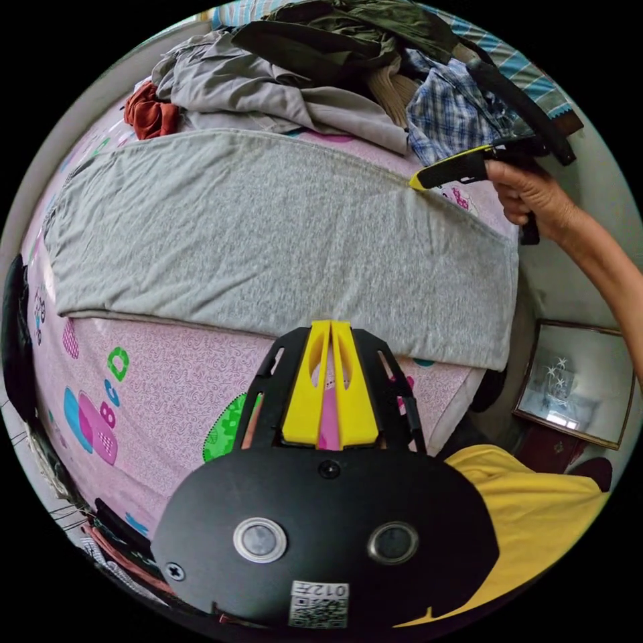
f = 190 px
The distance from the camera to point (309, 286) is 24 cm.
The distance between the lens and point (313, 170) is 24 cm.
The real-world distance between point (252, 283) and point (309, 286) is approximately 7 cm.
Straight-line distance, point (190, 239) to point (358, 218): 25 cm.
Point (273, 173) is at a depth of 23 cm.
Along the camera's viewing axis, point (358, 218) is 25 cm out.
